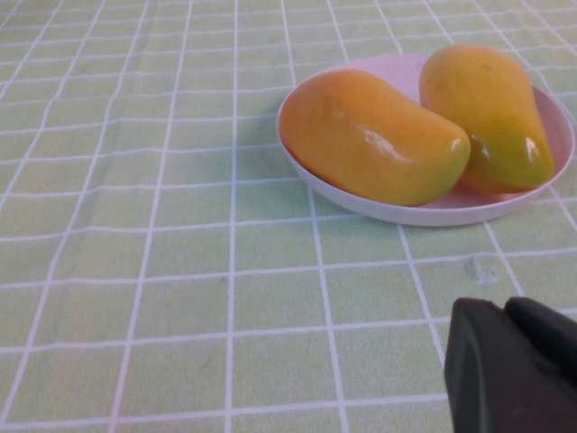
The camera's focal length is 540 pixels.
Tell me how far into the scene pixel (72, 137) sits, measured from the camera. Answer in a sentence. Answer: It's 40.3cm away.
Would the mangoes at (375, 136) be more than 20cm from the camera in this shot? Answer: yep
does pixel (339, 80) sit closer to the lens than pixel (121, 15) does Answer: yep
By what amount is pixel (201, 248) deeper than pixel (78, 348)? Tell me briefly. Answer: Looks like 4.7cm.
